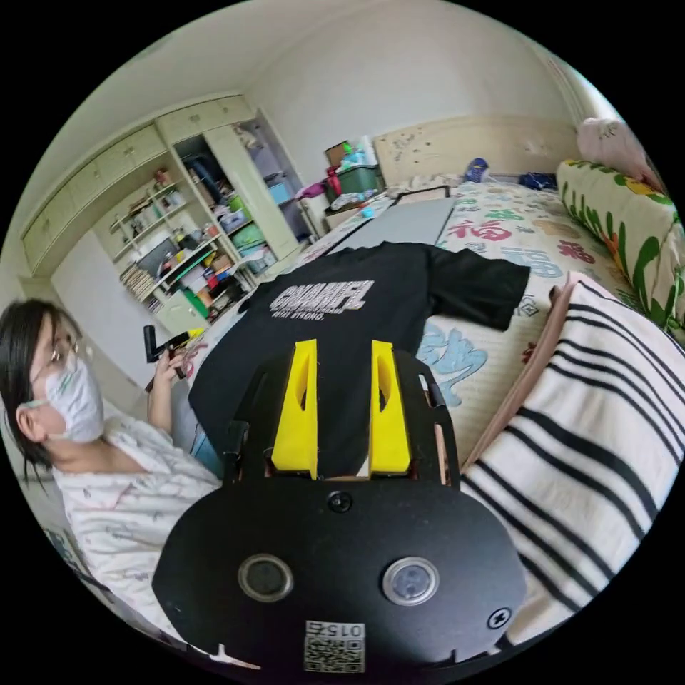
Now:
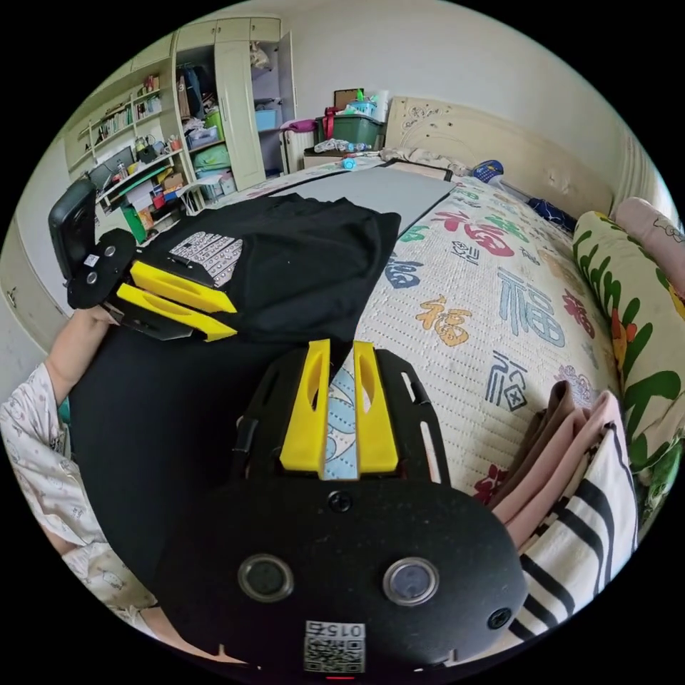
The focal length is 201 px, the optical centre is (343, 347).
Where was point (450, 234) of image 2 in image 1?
[462, 240]
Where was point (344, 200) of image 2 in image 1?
[385, 242]
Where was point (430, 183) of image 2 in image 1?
[436, 205]
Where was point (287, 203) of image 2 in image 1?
[346, 255]
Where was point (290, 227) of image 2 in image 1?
[360, 269]
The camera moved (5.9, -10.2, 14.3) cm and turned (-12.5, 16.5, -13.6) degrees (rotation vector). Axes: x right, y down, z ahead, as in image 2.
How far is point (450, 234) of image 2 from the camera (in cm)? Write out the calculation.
Match in image 1: (462, 240)
Lens distortion: too large to triangulate
Depth ~ 31.2 cm
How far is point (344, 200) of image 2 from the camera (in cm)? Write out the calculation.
Match in image 1: (385, 242)
Lens distortion: too large to triangulate
Depth ~ 36.2 cm
